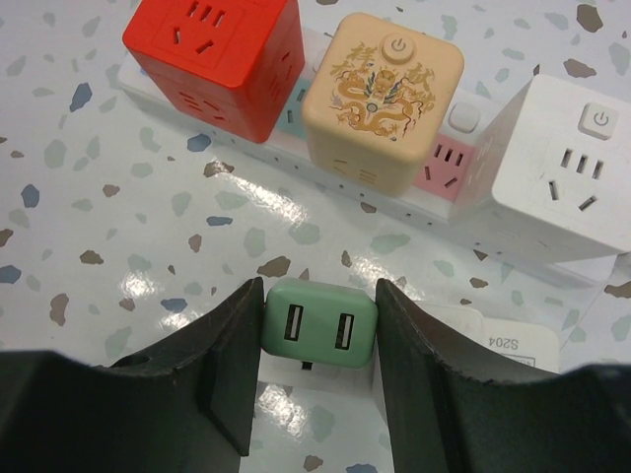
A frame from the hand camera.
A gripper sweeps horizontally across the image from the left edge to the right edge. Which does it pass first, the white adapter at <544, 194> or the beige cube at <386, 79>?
The beige cube

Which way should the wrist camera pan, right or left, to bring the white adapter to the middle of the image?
Right

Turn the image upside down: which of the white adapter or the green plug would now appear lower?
The white adapter

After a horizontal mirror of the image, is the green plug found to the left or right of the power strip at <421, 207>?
Right

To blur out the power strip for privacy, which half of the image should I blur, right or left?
Right

